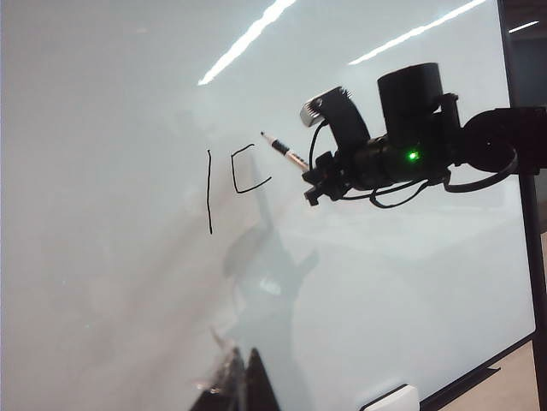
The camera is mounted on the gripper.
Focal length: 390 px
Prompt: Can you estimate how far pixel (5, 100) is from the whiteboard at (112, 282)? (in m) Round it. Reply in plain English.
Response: It comes to 0.26 m.

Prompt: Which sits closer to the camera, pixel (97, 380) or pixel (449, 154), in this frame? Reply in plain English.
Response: Pixel (449, 154), by the look of it.

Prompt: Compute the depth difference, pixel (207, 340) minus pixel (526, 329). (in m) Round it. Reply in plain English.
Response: Just about -0.35 m.

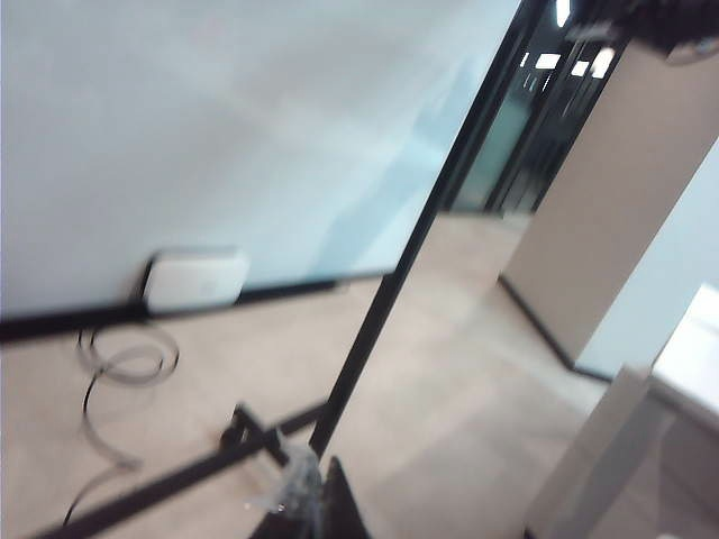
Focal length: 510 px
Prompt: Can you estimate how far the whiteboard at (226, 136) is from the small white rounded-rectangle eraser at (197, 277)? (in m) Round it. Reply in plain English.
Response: It comes to 0.16 m.

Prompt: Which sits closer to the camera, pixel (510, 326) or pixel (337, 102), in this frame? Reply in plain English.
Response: Pixel (337, 102), by the look of it.

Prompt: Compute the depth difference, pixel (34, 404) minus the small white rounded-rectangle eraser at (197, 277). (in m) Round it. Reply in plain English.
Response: Just about 0.65 m.

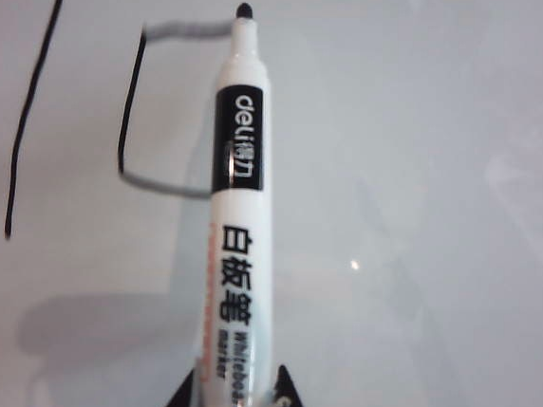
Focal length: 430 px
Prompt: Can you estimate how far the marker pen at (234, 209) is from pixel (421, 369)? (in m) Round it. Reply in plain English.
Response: It comes to 0.14 m.

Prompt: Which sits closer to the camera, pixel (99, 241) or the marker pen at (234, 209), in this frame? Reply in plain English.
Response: The marker pen at (234, 209), by the look of it.

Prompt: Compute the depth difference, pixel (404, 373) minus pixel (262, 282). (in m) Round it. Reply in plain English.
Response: Just about 0.10 m.

